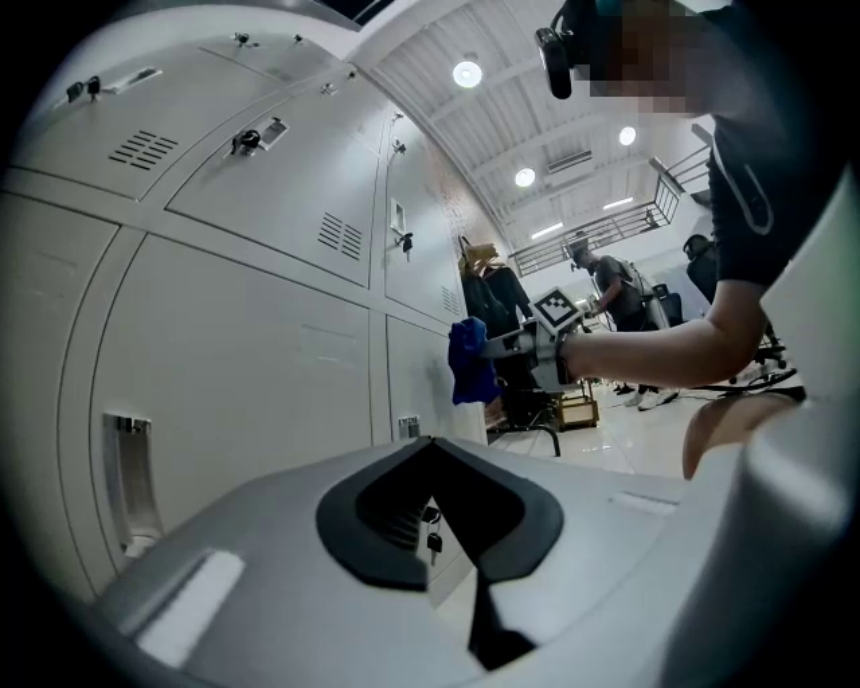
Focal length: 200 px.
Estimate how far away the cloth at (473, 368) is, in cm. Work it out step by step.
Actual size ≈ 14.1 cm
Edge pixels: (467, 319), (477, 400)
Size in pixels = √((477 − 467)² + (400 − 319)²) = 82 px
Depth = focal length × actual size ÷ size in pixels = 200 × 14.1 ÷ 82 = 34.4 cm
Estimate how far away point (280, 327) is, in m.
0.168
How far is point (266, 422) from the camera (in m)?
0.136
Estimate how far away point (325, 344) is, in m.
0.204
